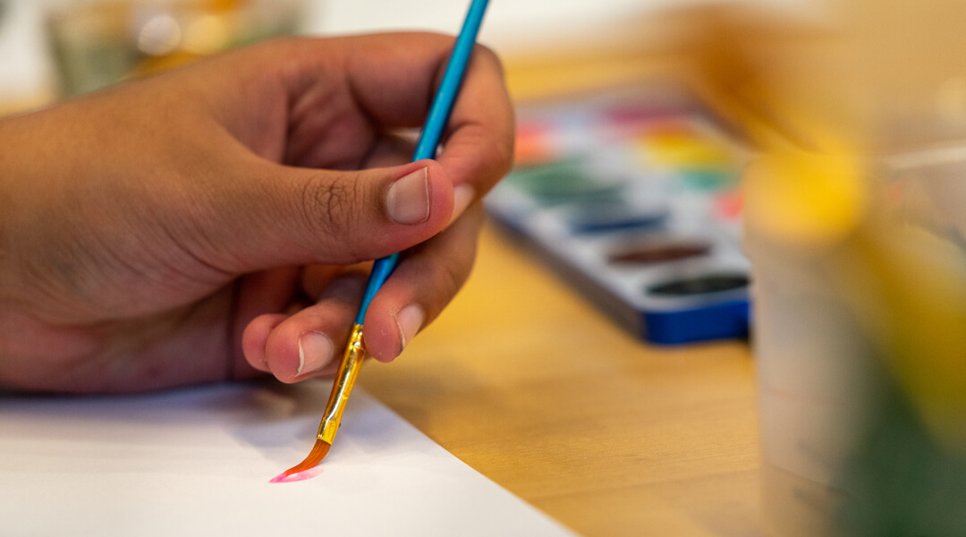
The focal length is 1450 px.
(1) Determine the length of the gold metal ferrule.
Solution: My estimate is 0.029 m.
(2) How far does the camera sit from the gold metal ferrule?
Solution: That's 0.344 m.
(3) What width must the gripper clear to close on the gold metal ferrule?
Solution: I'd say 0.004 m.
